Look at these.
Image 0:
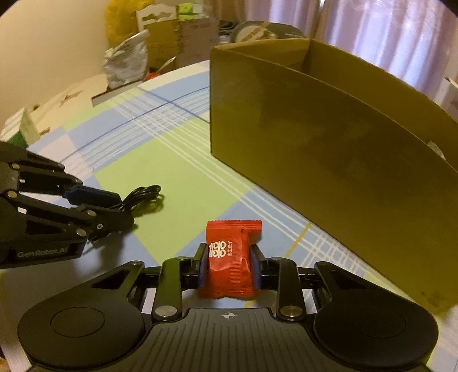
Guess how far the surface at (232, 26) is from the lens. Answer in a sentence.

The camera is 1.108 meters from the surface at (232, 26).

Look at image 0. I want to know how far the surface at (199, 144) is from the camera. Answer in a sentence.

The surface at (199, 144) sits about 0.255 meters away.

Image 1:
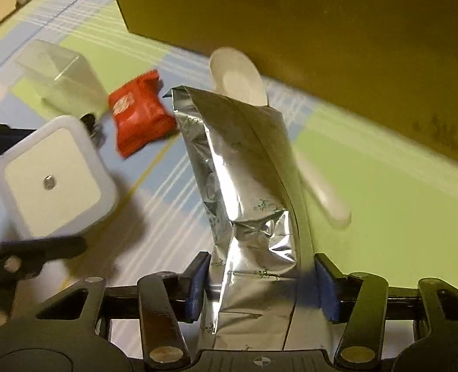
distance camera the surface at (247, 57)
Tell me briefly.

0.240 meters or so.

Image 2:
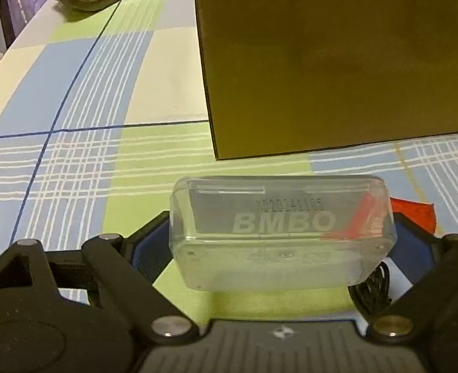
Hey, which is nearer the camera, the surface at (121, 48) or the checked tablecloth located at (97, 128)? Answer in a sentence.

The closer one is the checked tablecloth located at (97, 128).

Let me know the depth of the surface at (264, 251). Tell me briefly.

Depth: 0.126 meters.

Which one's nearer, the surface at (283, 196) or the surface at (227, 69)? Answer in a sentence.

The surface at (283, 196) is the nearer one.

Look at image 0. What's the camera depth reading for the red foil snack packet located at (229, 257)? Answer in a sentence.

The camera is 0.131 meters from the red foil snack packet located at (229, 257).

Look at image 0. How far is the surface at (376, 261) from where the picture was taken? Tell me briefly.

Roughly 0.156 meters from the viewpoint.

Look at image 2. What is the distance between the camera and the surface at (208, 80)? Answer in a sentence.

That's 0.225 meters.

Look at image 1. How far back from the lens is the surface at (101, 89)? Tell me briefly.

Roughly 0.241 meters from the viewpoint.

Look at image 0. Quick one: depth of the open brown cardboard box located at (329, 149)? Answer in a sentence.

Its depth is about 0.135 meters.

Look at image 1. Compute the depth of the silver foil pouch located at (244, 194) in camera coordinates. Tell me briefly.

0.115 meters, roughly.

